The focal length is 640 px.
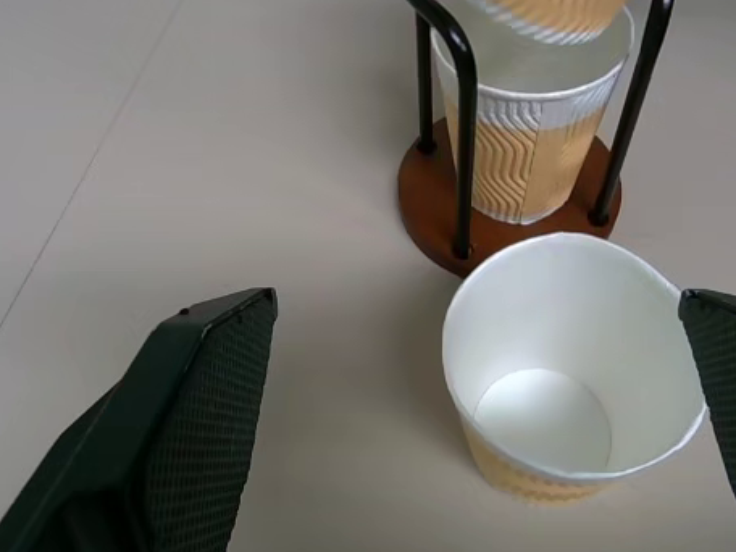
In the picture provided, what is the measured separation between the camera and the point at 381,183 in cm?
30.3

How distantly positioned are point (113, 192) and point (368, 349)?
153mm

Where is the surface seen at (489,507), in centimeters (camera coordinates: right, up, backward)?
(4.4, -8.3, -22.6)

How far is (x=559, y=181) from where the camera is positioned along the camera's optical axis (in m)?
0.251

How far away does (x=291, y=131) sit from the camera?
1.060ft

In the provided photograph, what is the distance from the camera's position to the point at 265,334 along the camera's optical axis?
0.339 feet

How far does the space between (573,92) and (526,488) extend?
0.127m

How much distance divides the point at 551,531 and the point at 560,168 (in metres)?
0.135

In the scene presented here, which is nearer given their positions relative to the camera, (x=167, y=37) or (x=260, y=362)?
(x=260, y=362)

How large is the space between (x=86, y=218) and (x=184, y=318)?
0.824 ft

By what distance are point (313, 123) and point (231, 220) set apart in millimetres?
68

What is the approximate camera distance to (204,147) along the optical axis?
32.4cm

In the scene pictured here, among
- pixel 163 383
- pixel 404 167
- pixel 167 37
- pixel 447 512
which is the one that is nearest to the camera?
pixel 163 383

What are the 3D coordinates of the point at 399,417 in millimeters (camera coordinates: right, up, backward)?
(12, -55, -246)

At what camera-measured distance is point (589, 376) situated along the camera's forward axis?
0.747 feet

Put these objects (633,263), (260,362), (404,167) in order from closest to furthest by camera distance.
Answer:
(260,362), (633,263), (404,167)

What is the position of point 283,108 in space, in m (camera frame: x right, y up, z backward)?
(-0.044, 0.088, -0.332)

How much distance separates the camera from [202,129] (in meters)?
0.330

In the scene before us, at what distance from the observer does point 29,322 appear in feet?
0.927

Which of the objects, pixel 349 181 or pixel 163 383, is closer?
pixel 163 383

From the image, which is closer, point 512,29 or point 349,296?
point 512,29

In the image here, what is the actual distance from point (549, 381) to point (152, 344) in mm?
187

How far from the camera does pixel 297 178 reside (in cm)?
30.9
